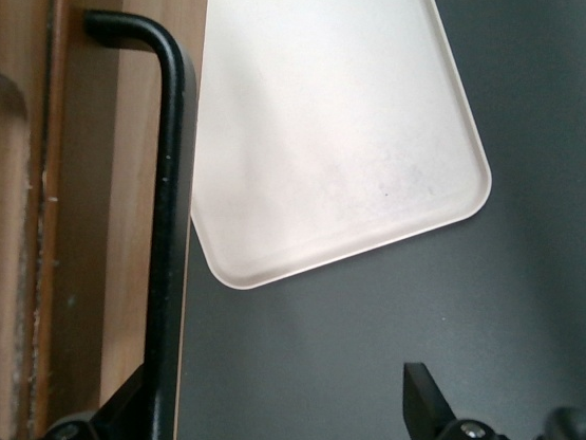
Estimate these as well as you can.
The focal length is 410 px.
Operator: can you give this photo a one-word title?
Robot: kitchenware
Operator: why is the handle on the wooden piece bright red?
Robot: it's not red, the handle on the wooden piece is black.
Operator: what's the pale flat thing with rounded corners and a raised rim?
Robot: it looks like a shallow tray.
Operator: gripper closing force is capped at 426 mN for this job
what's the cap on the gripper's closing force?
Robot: 426 mN
Operator: please estimate depth for the black handle at column 165, row 252
Robot: about 120 mm
